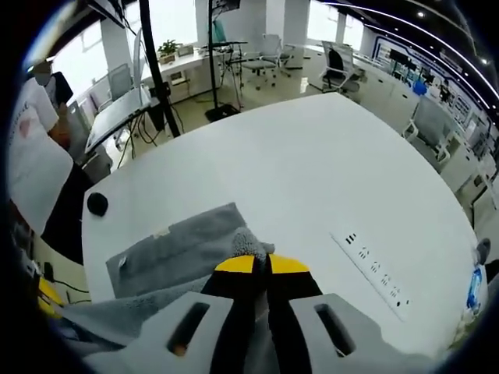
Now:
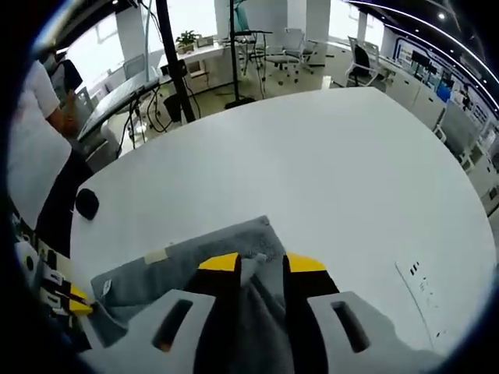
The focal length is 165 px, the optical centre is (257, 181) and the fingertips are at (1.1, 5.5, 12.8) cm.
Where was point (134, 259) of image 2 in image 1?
[145, 237]
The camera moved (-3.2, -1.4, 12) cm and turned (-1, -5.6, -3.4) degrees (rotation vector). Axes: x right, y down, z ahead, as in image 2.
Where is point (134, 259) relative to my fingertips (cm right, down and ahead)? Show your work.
Same point in image 1: (145, 237)
Lens distortion: too large to triangulate
Depth by eye ~ 17.1 cm
Right of the camera ~ -18.1 cm
Down from the camera ~ 11.4 cm
From the fingertips = (right, down, depth) - fingertips = (-18.1, 11.4, 17.1) - (1.1, 5.5, 12.8) = (-19.2, 5.9, 4.3) cm
Would the fingertips close on that exact spot? no
